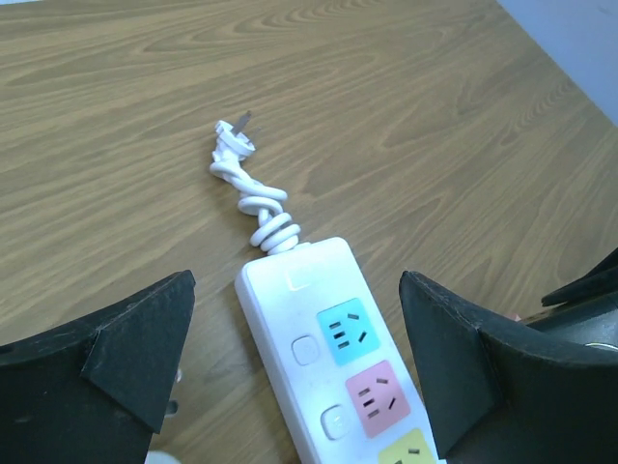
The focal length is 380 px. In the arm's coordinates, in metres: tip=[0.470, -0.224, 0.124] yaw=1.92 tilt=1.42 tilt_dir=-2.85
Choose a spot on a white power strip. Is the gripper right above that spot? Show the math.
White power strip: pixel (349, 398)
Where the gripper would land: (250, 334)
Error right in the picture ≈ 0.057 m
Error up in the picture ≈ -0.034 m
Picture right, in the arm's axes = (cos(yaw), sin(yaw)) = (cos(1.92), sin(1.92)) = (-0.342, 0.940)
Picture up, in the arm's axes = (-sin(yaw), cos(yaw)) = (-0.940, -0.342)
Move = error right · picture right + error up · picture up = 0.057 · (-0.342, 0.940) + (-0.034) · (-0.940, -0.342) = (0.012, 0.065) m
Goal = tip + move = (0.470, -0.224) + (0.012, 0.065) = (0.482, -0.159) m
Distance to move = √(0.012² + 0.065²) = 0.066 m
Lined up (within 0.02 m)? 0.066 ≥ 0.02, so no
